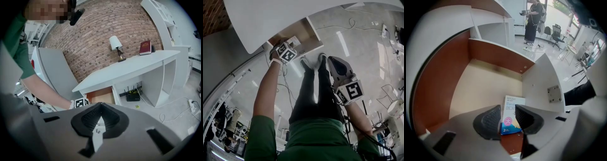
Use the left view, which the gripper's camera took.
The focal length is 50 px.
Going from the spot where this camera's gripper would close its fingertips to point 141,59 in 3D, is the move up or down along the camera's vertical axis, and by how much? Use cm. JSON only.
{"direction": "up", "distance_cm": 24.0}

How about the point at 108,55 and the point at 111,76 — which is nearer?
the point at 111,76

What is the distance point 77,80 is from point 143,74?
53.20 inches

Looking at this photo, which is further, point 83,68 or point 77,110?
point 83,68

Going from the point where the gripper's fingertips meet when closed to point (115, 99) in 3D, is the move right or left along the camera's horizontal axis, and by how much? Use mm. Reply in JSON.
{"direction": "right", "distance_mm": 111}

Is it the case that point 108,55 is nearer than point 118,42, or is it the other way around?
point 118,42

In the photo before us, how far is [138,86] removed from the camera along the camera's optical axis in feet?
2.675

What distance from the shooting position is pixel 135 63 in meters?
0.323

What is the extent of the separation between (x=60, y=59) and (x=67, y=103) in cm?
86.1

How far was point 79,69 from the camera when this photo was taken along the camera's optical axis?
36.35 inches

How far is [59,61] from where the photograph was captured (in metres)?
0.655

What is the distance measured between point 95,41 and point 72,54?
537 mm

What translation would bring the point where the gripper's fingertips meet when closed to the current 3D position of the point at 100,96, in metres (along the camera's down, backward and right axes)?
(0.136, -0.389, 0.006)

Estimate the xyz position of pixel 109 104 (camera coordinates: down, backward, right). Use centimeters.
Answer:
(5.6, -9.5, 1.9)

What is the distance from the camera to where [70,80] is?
786 mm

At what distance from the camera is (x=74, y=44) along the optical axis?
0.733 meters

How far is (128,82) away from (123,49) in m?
0.601

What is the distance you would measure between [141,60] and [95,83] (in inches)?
16.30

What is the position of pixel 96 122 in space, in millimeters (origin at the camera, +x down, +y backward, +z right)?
(96, -82, -11)

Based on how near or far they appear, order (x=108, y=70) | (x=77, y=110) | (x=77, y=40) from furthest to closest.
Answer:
(x=77, y=40)
(x=108, y=70)
(x=77, y=110)

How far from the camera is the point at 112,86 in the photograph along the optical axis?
14.91 inches

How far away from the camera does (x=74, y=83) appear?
34.09 inches

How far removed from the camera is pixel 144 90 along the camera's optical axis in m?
0.696

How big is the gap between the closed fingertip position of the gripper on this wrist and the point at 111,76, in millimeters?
226

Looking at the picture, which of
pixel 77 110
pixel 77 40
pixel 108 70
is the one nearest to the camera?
pixel 77 110

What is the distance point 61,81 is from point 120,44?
1.007 m

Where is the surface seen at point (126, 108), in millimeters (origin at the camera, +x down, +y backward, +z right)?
(53, -72, 45)
